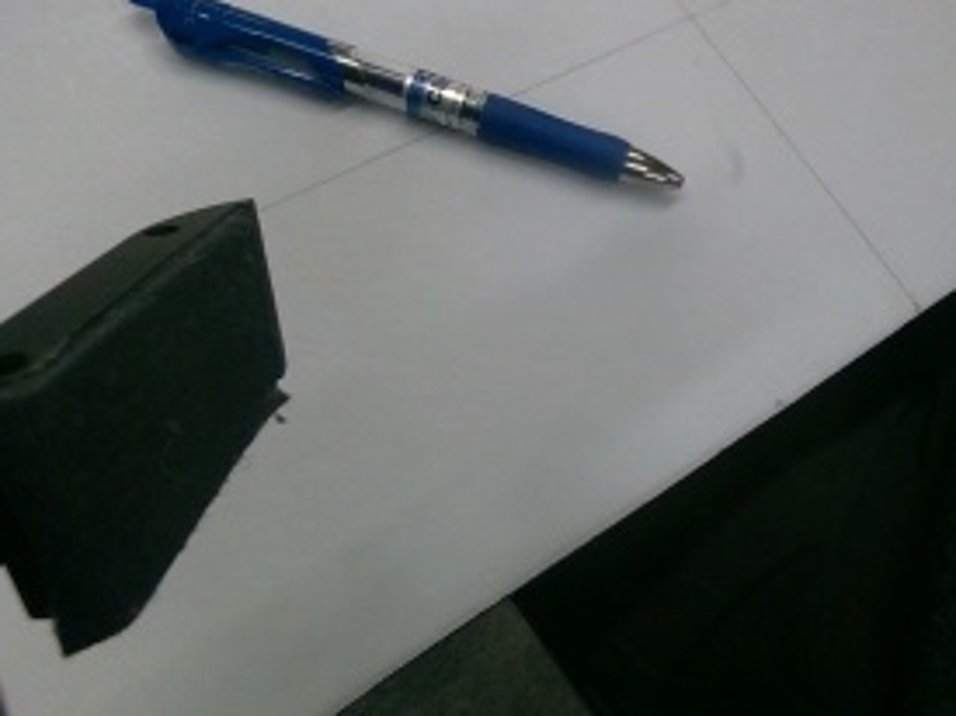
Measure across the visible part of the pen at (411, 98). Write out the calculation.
True size ≈ 14.8 cm
Edge pixels: (137, 6), (674, 187)
Apparent size = √((674 − 137)² + (187 − 6)²) = 567 px
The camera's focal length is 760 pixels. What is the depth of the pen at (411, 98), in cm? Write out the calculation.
Depth = focal length × true size ÷ apparent size = 760 × 14.8 ÷ 567 = 19.8 cm
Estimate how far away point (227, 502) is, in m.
0.16
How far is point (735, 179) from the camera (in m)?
0.21
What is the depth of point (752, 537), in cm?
21.4
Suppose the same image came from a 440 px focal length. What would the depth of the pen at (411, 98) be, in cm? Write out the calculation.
Depth = focal length × true size ÷ apparent size = 440 × 14.8 ÷ 567 = 11.5 cm
